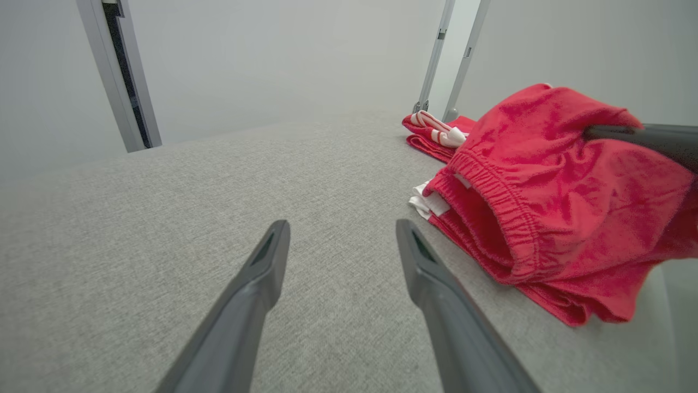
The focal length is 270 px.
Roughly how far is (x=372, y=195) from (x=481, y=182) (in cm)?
9.1

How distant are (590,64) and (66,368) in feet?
3.107

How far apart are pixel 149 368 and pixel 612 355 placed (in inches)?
9.71

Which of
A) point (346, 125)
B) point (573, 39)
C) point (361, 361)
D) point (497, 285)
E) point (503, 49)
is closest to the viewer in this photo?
point (361, 361)

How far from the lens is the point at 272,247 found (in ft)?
0.283

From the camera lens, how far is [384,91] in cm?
90.4

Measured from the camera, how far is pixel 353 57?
733mm

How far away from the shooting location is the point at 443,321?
67mm

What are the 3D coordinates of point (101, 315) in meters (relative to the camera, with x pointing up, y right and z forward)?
(-0.056, -0.111, 0.117)

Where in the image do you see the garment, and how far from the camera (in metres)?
(545,180), 0.174 metres

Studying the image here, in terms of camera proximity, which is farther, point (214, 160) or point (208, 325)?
point (214, 160)

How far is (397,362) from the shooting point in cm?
12.5

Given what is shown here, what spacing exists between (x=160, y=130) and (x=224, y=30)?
22.2 centimetres

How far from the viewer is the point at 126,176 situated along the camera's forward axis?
21.6 centimetres

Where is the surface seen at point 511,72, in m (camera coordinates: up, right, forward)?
(0.340, 0.469, 0.755)

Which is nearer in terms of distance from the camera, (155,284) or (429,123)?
(155,284)

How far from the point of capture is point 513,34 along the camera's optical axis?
0.723 meters

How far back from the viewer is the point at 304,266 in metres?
0.160
